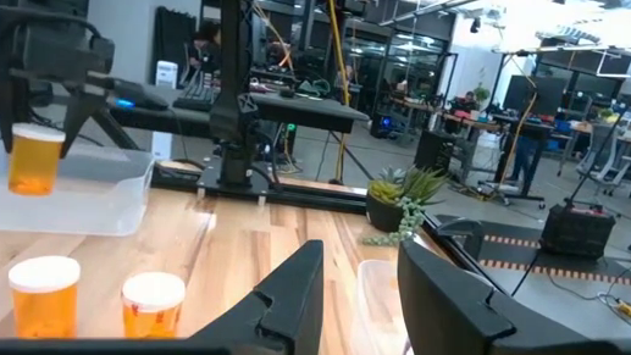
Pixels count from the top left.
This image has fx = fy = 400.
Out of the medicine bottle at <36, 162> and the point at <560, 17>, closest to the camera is the medicine bottle at <36, 162>.
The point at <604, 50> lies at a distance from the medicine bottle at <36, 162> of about 570cm.
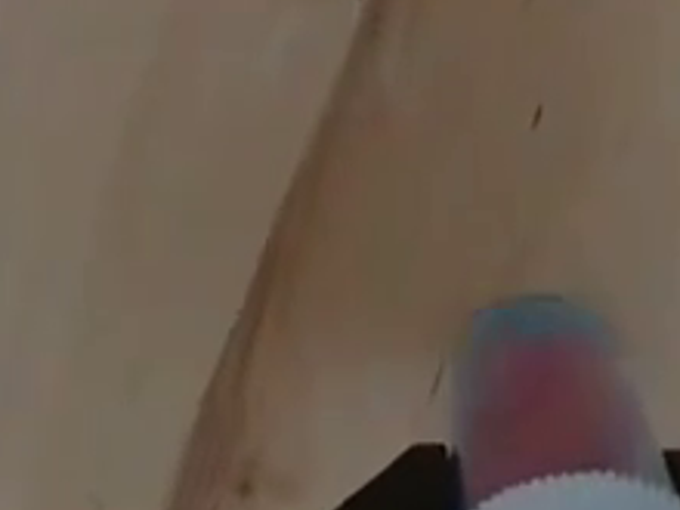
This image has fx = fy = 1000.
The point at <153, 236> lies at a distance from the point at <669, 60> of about 7cm.
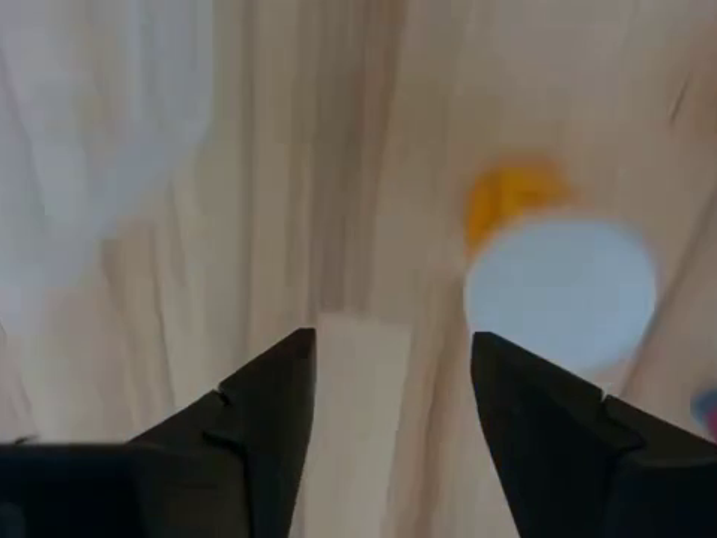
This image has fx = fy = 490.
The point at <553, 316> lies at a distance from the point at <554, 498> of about 6cm.
